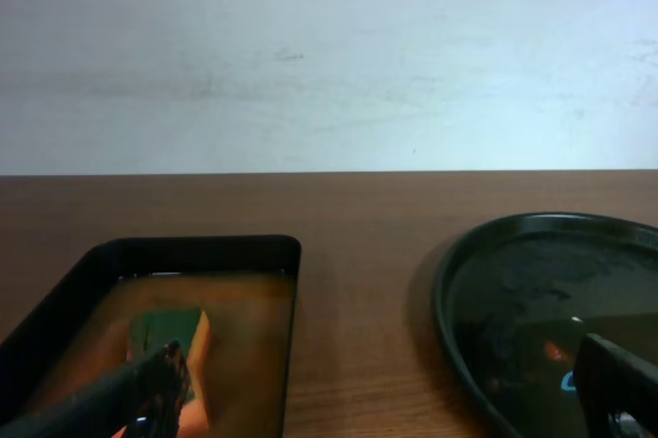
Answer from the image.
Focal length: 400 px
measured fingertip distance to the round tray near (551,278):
35.6 centimeters
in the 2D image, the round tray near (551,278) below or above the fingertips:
above
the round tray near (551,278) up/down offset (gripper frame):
down 16.0 centimeters
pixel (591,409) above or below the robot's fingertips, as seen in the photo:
below
